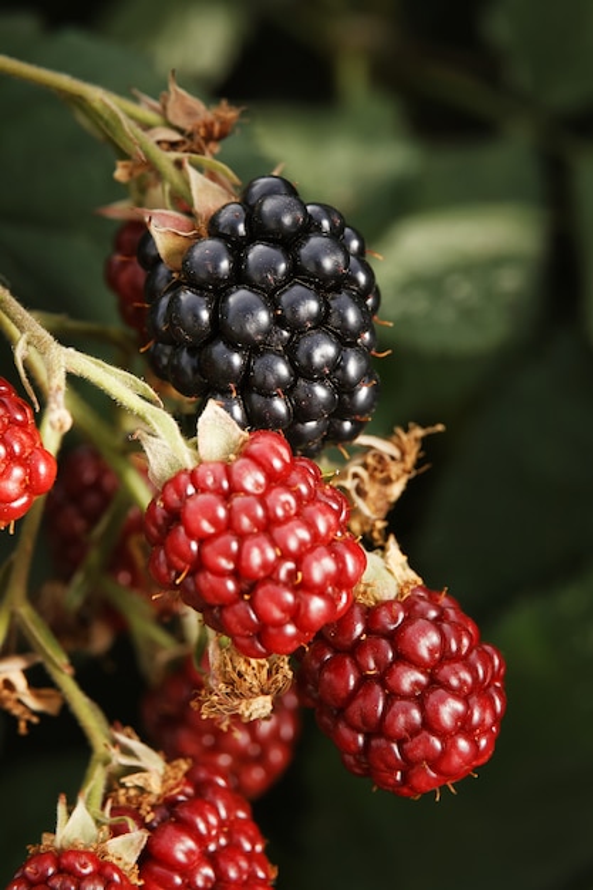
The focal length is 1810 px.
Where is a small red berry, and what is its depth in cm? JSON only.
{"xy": [256, 546], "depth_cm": 15.5}
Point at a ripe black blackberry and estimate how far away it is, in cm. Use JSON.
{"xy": [269, 317], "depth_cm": 16.5}
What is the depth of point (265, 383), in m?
0.17
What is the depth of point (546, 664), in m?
0.24
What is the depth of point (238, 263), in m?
0.17
